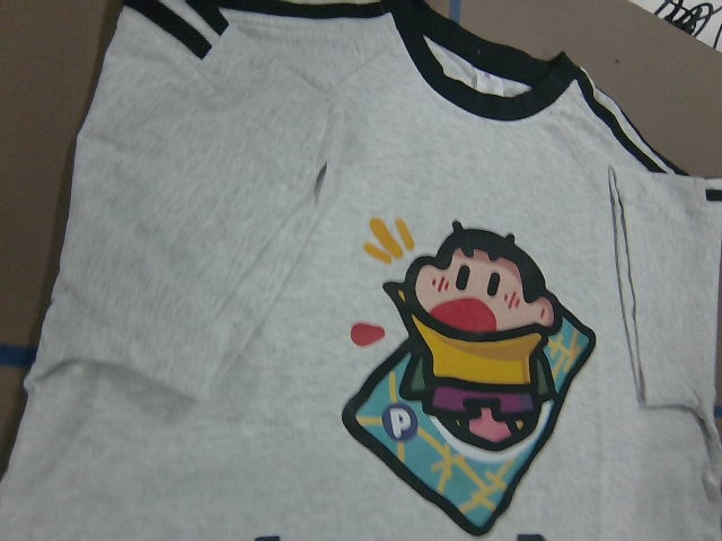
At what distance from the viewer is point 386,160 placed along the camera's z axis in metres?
0.353

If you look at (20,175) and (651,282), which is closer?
(20,175)

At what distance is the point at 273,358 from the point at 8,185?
15.7 cm

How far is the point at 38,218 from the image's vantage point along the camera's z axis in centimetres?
25.6

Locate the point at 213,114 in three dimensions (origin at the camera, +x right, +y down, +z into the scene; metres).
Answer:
(-0.086, -0.092, 0.304)

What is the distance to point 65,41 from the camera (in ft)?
0.910

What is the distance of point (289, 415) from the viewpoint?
0.958ft

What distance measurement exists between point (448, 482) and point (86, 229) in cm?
25.5

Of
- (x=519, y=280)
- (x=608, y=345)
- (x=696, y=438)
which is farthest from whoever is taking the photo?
(x=696, y=438)

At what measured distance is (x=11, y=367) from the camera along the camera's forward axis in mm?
240

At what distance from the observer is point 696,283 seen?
480 mm

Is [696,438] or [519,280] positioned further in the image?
[696,438]

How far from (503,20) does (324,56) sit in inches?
6.99

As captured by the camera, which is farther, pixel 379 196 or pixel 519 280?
pixel 519 280

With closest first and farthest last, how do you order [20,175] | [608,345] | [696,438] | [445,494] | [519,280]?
[20,175], [445,494], [519,280], [608,345], [696,438]

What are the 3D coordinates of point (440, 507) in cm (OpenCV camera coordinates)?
(4.9, 14.5, 32.4)

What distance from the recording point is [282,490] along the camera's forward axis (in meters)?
0.283

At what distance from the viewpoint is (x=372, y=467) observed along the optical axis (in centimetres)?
30.8

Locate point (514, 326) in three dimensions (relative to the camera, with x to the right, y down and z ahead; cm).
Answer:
(11.0, 3.8, 37.7)

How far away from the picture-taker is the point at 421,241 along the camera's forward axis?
1.159 ft

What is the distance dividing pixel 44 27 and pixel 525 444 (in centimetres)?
38.3

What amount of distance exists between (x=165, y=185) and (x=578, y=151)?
0.330 metres

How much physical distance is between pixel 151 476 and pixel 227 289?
101mm
